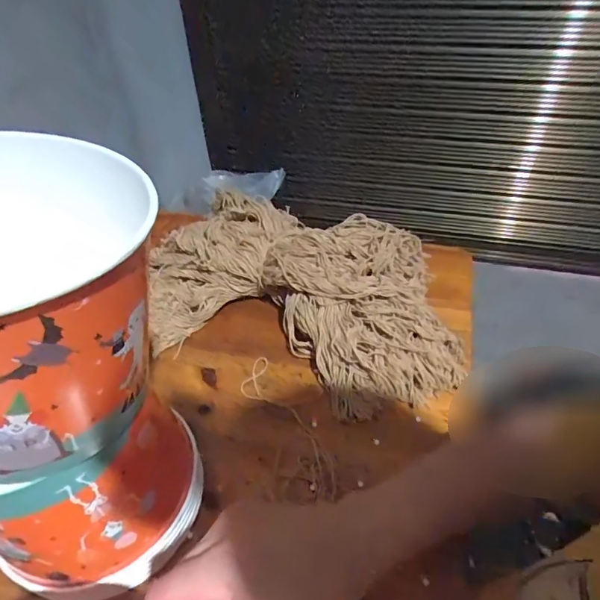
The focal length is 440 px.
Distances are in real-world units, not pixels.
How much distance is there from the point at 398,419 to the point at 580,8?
35.2 cm

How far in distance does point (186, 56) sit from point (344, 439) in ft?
3.779

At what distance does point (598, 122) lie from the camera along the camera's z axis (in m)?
0.335

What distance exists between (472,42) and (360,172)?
0.848ft

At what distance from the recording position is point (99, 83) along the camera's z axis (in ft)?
4.126

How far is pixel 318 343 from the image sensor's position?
476mm

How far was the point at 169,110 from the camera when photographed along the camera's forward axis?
130.3 centimetres

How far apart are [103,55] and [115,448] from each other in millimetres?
1231

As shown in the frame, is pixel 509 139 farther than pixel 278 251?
No

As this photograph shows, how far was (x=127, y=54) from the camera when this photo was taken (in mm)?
1165

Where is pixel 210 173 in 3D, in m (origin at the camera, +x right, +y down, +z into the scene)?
(-0.291, -0.412, 1.424)

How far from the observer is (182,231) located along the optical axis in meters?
0.597

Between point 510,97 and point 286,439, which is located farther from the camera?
point 286,439

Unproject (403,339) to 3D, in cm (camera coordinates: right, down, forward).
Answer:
(11.0, 4.2, 46.3)

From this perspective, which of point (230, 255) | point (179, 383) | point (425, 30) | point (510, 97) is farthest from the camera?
point (230, 255)

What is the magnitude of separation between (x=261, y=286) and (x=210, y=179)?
0.986 metres

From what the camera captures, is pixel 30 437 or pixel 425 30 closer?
pixel 30 437

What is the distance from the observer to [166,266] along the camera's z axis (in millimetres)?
595

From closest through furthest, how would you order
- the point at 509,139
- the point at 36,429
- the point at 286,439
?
the point at 36,429 → the point at 509,139 → the point at 286,439

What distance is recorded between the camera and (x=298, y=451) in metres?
0.428

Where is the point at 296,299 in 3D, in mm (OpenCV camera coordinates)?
(-4, 0, 509)

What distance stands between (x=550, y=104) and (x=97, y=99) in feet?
4.402

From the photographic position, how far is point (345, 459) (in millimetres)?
419
